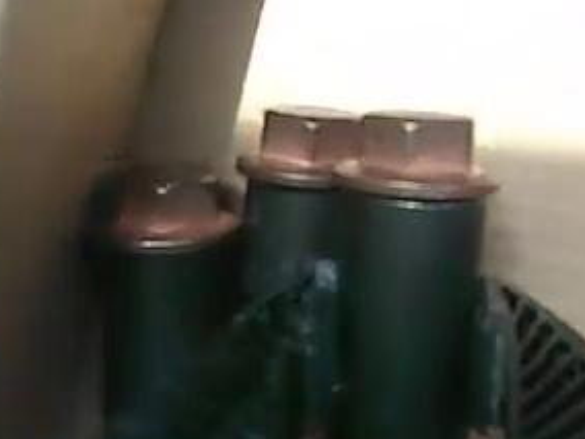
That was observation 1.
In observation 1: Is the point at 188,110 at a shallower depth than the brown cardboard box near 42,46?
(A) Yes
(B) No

(B) No

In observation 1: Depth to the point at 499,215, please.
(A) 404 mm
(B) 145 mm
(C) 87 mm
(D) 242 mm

(B) 145 mm

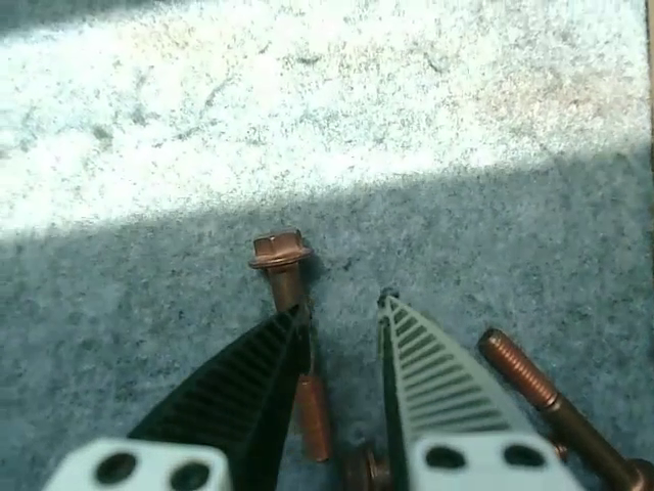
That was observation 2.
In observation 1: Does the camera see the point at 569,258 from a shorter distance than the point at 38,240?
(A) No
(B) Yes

(A) No

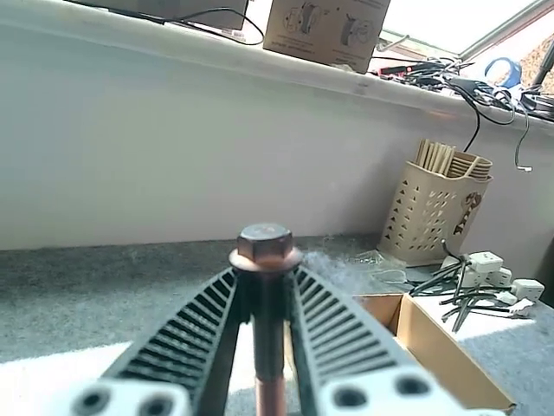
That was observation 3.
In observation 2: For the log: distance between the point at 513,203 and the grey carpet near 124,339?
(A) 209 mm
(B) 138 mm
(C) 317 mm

(B) 138 mm

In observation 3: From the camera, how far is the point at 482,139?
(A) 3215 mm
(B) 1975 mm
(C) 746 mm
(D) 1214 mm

(C) 746 mm

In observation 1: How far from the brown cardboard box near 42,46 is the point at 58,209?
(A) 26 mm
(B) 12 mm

(A) 26 mm

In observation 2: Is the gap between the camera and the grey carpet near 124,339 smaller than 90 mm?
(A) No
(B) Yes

(A) No

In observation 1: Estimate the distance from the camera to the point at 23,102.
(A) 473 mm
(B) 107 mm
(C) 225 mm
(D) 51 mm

(B) 107 mm

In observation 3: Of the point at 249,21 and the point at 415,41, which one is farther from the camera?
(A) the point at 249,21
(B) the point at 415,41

(B) the point at 415,41

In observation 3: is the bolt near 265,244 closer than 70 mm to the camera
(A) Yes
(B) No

(B) No

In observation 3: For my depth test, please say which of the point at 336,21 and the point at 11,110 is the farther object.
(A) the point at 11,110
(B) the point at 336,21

(B) the point at 336,21

